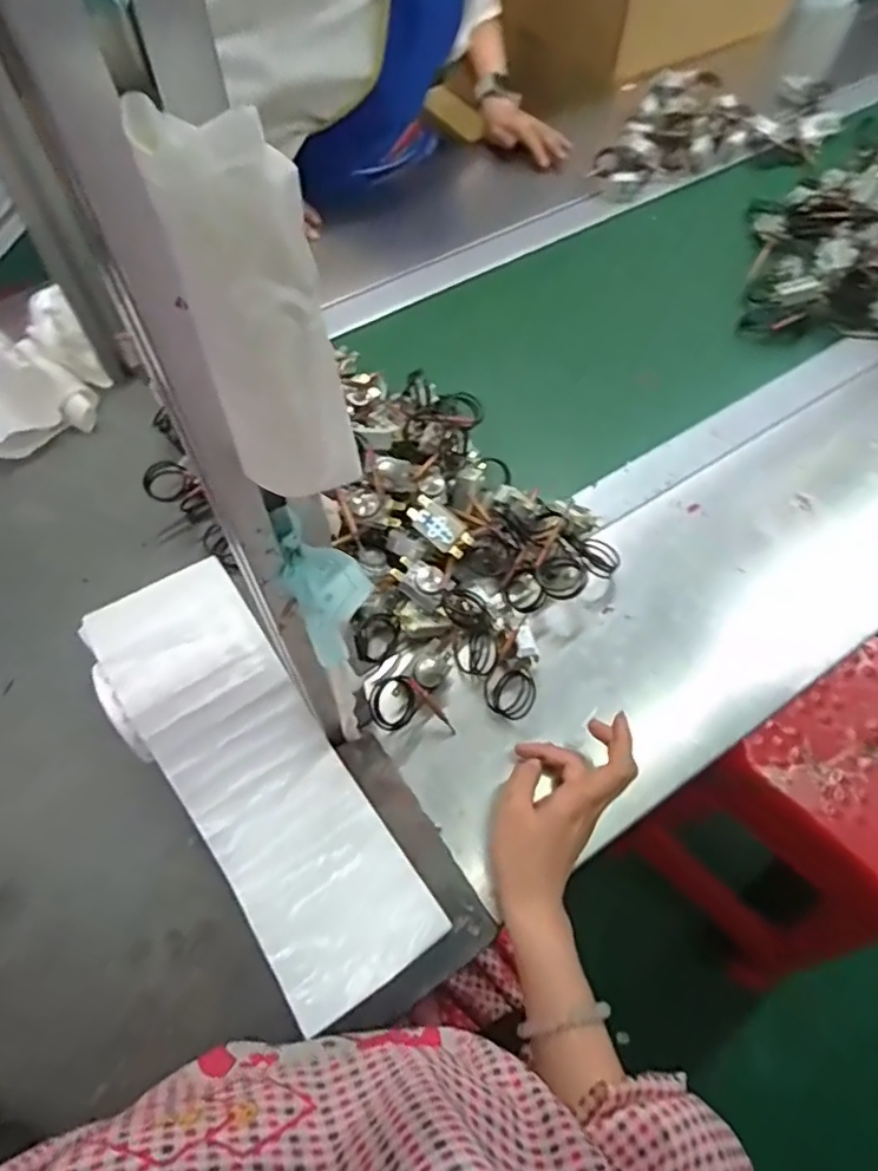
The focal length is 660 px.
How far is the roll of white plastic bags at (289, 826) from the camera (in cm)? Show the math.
Endpoints: (136, 591), (380, 989)
Real size ≈ 33.3 cm
Size in the image = √((380 - 136)² + (989 - 591)²) = 467 px
Distance = focal length · real size / size in the image = 660 · 33.3 / 467 = 47.1 cm
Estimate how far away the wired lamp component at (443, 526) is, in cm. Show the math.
Endpoints: (408, 507), (462, 554)
Real size ≈ 6.1 cm
Size in the image = √((462 - 408)² + (554 - 507)²) = 72 px
Distance = focal length · real size / size in the image = 660 · 6.1 / 72 = 55.9 cm
